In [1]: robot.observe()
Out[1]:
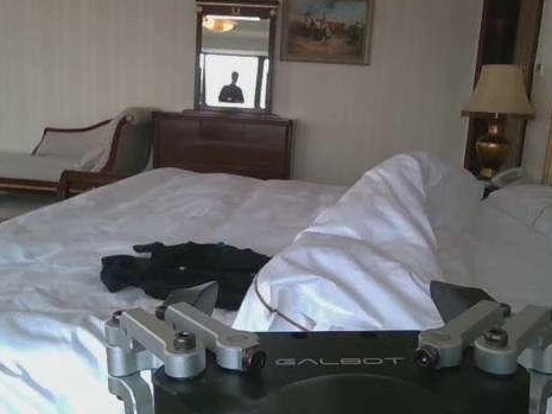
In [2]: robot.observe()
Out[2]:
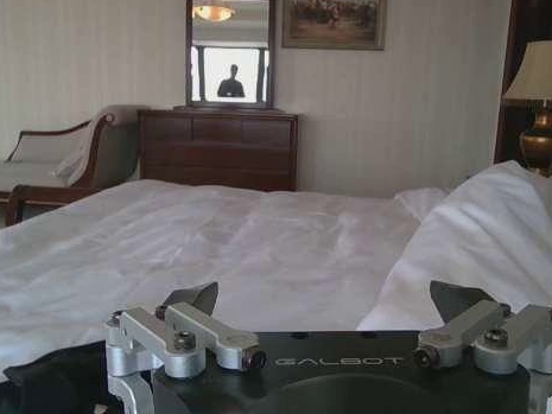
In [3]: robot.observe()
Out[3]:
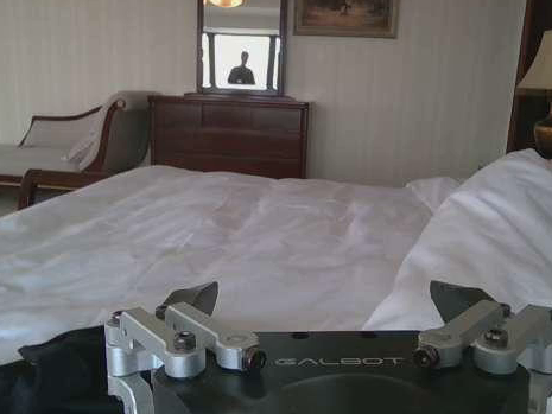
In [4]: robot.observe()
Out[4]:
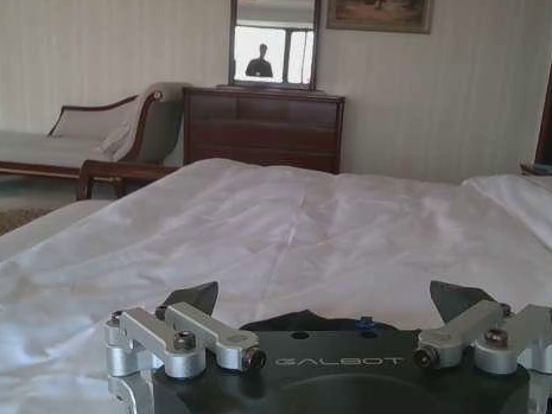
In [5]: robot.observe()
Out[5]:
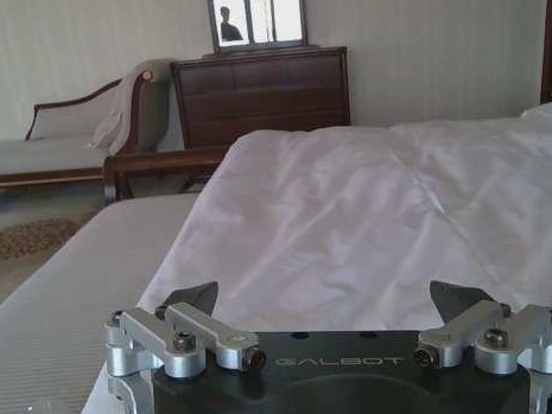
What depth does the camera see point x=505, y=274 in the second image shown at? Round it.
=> 0.4 m.
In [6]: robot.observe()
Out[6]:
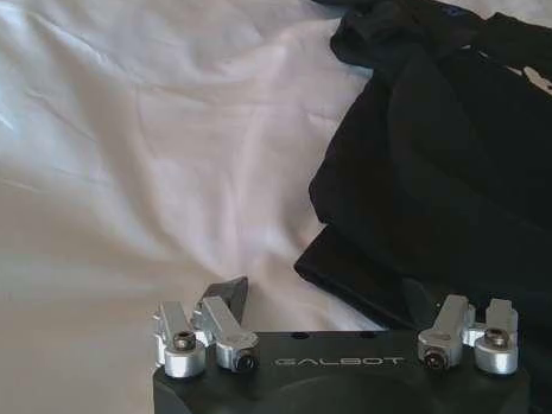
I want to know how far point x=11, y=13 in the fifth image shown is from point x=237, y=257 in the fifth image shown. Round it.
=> 3.6 m.
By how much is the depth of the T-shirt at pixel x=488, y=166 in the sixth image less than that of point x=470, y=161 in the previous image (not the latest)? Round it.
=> 0.8 m.
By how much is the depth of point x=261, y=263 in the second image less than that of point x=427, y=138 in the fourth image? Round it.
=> 2.6 m.
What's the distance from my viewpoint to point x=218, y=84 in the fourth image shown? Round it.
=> 3.8 m.
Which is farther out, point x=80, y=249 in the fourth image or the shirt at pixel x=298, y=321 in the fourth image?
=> Point x=80, y=249 in the fourth image.
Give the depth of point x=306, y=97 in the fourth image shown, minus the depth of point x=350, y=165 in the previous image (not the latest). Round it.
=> 2.1 m.
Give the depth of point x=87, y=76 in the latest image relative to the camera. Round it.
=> 0.3 m.
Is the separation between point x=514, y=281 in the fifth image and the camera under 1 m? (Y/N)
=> Y.
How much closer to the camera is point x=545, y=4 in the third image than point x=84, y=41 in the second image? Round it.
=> 0.6 m.
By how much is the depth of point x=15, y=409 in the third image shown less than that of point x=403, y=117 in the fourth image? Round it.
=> 3.2 m.
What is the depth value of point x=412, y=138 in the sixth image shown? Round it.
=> 0.3 m.
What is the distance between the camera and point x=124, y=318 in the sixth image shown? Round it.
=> 0.2 m.
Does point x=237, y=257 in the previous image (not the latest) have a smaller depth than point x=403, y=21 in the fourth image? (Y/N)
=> Y.
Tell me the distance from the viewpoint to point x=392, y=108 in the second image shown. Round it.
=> 3.6 m.
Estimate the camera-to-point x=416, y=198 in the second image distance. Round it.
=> 1.7 m.
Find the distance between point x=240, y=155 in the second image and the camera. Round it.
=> 3.4 m.
